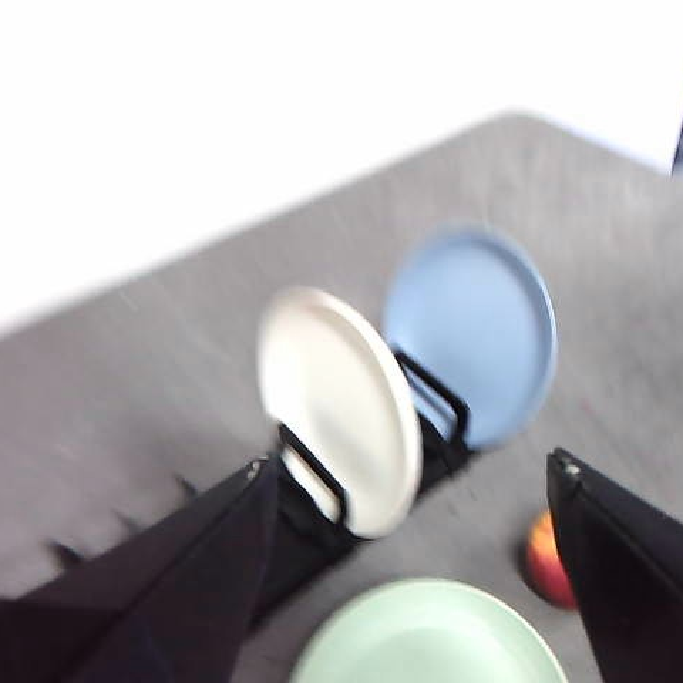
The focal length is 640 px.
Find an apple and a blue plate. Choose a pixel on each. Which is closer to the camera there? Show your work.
Apple: at (549, 579), depth ~ 49.8 cm
Blue plate: at (467, 312), depth ~ 61.8 cm
Comparison: 49.8 < 61.8
Closer to the camera: apple
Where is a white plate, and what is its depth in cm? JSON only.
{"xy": [335, 384], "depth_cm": 54.8}
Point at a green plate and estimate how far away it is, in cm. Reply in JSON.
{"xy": [417, 629], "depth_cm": 50.2}
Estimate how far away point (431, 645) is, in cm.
49.4
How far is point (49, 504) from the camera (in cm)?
59.5
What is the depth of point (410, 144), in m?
1.052
